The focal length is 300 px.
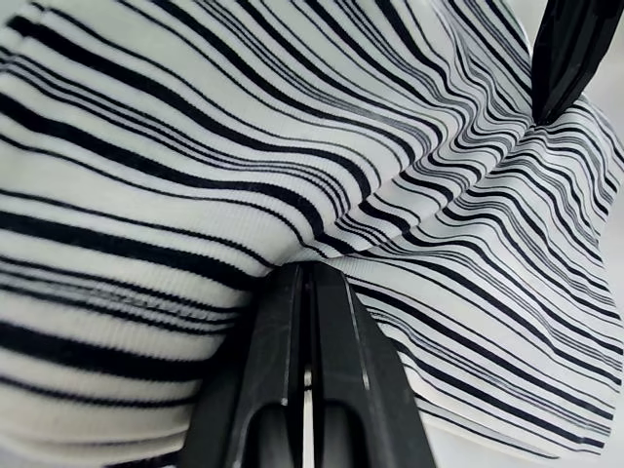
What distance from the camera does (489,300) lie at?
0.367 feet

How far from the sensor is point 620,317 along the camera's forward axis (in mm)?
153

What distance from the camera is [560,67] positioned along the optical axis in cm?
15.7

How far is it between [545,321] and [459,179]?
7.2 cm

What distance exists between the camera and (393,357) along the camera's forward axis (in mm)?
61

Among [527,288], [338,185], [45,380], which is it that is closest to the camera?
[45,380]

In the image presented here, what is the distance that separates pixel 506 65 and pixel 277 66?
0.447 feet

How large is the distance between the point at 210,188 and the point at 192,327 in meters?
0.032

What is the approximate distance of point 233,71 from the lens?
0.078 m

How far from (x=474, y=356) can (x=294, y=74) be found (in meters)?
0.112

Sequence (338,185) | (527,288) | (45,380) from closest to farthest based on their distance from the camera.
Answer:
1. (45,380)
2. (338,185)
3. (527,288)

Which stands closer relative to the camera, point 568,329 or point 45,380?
point 45,380

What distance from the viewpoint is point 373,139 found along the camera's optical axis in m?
0.097

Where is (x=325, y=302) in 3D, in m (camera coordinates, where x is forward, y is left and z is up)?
(0.065, -0.003, -0.011)

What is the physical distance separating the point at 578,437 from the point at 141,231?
17.8 cm

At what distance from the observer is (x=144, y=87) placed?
0.068 meters

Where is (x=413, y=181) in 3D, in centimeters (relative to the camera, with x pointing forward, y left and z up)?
(11.6, -4.1, 2.7)

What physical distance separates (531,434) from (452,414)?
37 millimetres

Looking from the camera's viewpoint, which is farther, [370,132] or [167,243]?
[370,132]

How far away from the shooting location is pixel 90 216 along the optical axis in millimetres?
61

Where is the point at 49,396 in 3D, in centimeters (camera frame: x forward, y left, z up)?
(5.8, 5.1, -2.8)

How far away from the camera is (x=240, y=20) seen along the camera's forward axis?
7.8 centimetres

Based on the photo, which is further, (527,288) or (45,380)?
(527,288)
